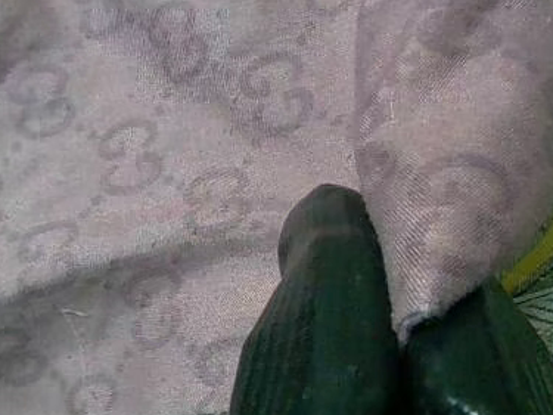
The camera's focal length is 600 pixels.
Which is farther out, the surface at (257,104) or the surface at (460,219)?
the surface at (257,104)
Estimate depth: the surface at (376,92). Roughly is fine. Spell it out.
nine centimetres
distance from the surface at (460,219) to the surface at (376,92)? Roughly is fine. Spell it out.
three centimetres
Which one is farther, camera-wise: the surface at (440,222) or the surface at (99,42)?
the surface at (99,42)
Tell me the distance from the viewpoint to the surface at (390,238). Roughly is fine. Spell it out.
seven centimetres
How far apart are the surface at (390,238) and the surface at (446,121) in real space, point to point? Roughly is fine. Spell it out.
two centimetres
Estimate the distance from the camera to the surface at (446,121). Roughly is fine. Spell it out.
eight centimetres
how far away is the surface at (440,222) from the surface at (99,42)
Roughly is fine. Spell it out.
thirteen centimetres
